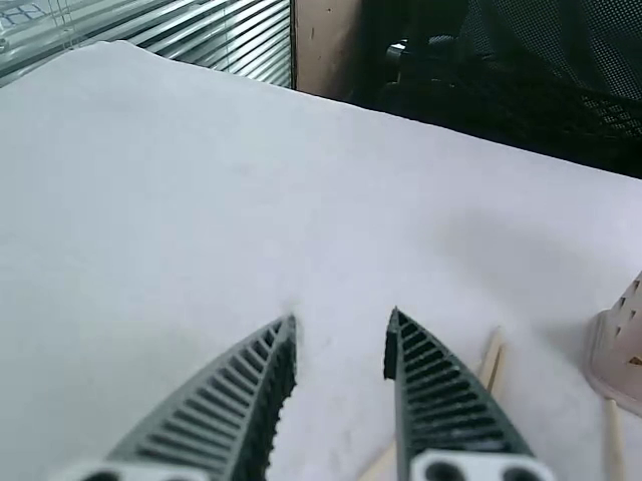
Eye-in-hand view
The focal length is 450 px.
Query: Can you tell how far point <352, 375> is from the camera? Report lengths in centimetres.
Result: approx. 25.6 centimetres
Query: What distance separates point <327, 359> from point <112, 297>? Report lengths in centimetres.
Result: approx. 14.4 centimetres
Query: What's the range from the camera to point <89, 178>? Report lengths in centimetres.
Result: approx. 37.8 centimetres
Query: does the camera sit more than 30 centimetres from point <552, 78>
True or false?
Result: true
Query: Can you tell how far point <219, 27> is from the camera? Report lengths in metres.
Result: approx. 0.765 metres
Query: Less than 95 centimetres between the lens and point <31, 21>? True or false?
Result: true
